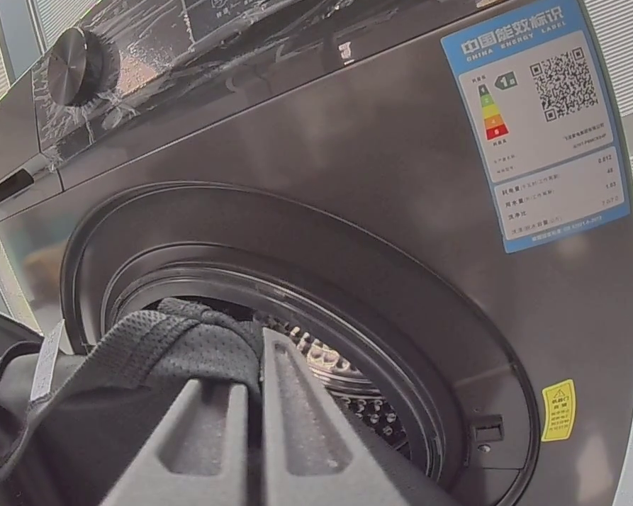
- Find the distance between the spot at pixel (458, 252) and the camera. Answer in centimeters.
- 19.6 cm.
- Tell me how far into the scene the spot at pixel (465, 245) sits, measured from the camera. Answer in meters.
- 0.193 m.
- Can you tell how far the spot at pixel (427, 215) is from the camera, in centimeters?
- 19.1 cm.
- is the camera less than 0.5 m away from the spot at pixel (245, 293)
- Yes.
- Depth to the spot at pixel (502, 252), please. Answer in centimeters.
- 18.9 cm.
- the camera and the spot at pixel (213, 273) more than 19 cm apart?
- Yes.
